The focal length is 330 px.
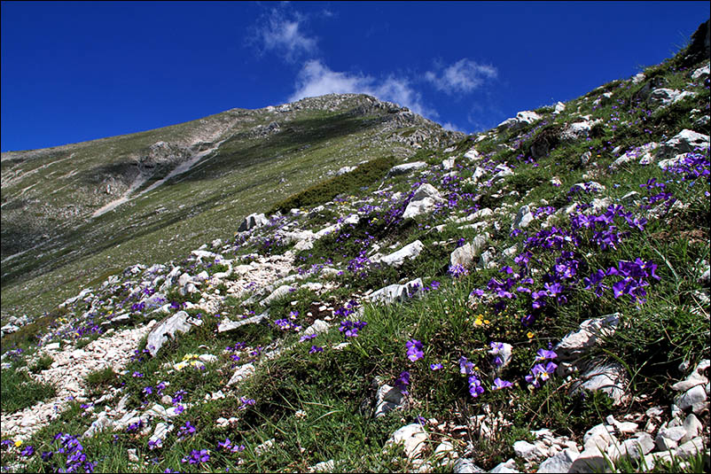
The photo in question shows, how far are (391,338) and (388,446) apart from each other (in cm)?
108

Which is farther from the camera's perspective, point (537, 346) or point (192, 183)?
point (192, 183)

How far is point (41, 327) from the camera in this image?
43.9 feet

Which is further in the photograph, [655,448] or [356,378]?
[356,378]

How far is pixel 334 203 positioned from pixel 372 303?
1304 centimetres

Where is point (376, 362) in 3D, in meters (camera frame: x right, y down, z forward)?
(0.22, 1.30, 3.41)

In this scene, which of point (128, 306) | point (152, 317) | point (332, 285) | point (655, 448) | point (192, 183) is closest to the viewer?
point (655, 448)

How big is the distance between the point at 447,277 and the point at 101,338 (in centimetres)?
931

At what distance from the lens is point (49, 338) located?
1071 cm

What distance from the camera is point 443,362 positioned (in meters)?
3.04

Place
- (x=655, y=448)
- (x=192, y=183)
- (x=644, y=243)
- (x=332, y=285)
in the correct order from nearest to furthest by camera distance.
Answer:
(x=655, y=448), (x=644, y=243), (x=332, y=285), (x=192, y=183)

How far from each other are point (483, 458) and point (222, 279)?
9.56 m

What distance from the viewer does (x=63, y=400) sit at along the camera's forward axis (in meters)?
6.41

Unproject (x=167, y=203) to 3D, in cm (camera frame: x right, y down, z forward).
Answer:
(-3390, -606, 5944)

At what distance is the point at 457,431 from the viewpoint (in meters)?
2.62

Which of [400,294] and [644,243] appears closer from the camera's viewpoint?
[644,243]

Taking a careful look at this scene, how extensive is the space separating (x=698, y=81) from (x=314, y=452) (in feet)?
46.2

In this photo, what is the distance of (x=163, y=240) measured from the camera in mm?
30906

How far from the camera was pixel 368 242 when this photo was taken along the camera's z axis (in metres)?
10.2

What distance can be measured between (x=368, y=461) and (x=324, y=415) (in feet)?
2.42

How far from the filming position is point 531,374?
269cm

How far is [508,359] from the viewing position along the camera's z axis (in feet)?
9.50

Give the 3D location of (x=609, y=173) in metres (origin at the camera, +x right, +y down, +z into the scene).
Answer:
(5.37, -1.35, 6.99)
